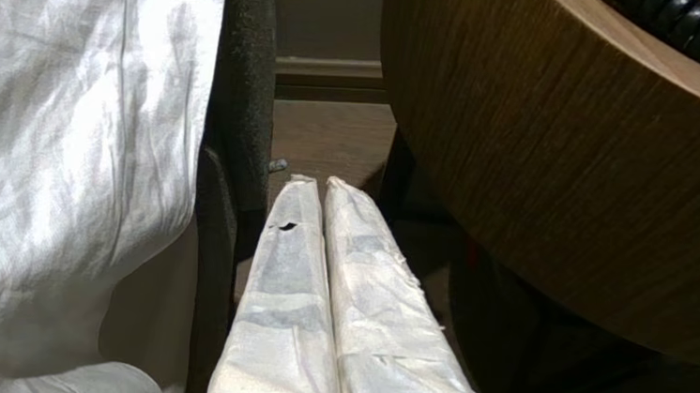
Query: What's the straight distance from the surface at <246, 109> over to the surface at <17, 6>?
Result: About 0.327 metres, straight-line.
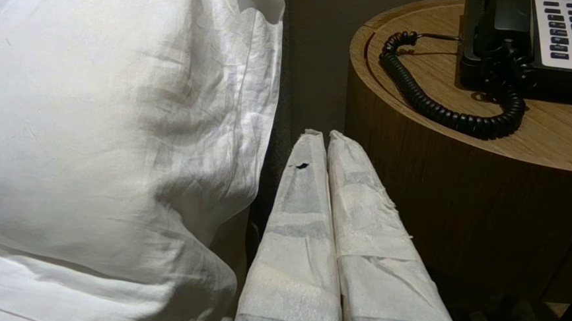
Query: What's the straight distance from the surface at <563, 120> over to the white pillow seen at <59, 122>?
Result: About 0.405 metres, straight-line.
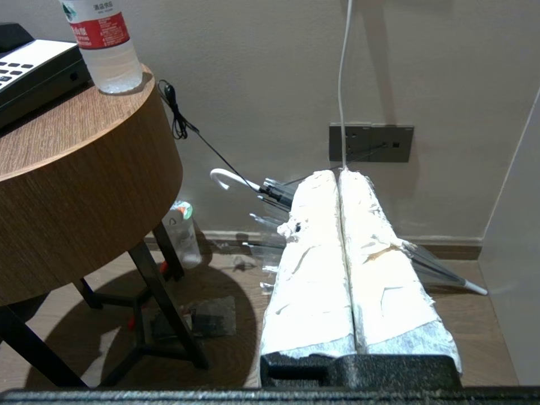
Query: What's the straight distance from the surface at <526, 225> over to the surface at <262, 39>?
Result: About 0.646 metres, straight-line.
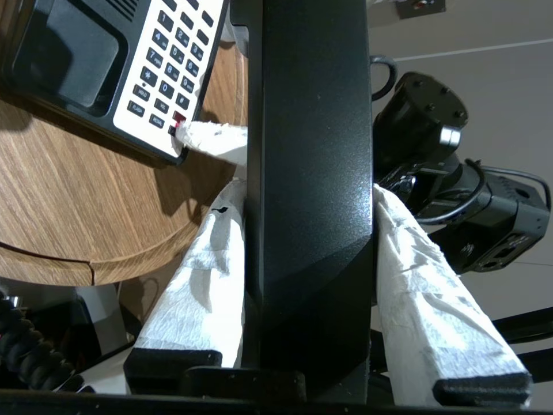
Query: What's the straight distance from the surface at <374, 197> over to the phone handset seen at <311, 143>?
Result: About 0.023 metres, straight-line.
